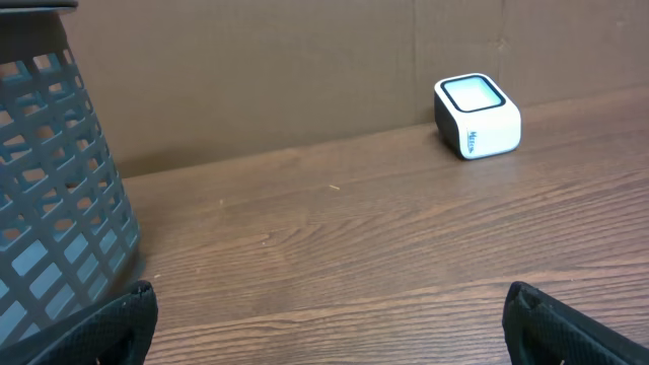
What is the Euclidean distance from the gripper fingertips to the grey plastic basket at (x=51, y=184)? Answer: 27.7 centimeters.
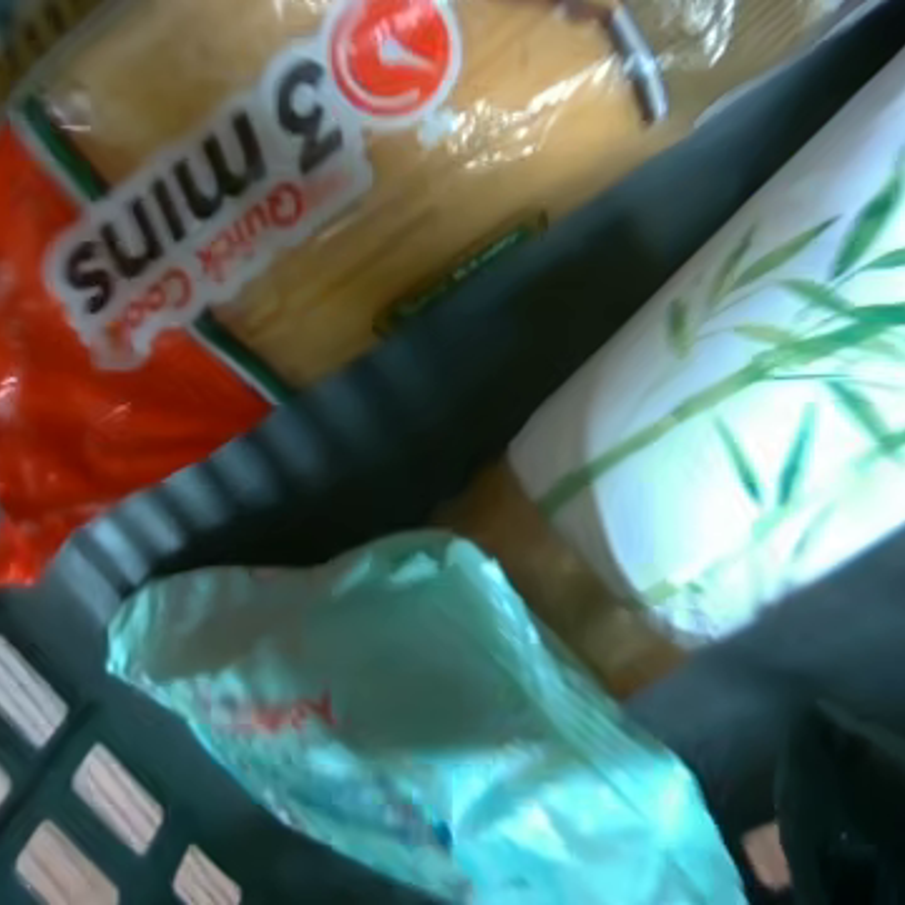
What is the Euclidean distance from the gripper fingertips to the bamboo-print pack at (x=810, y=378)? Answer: 9.0 centimeters.
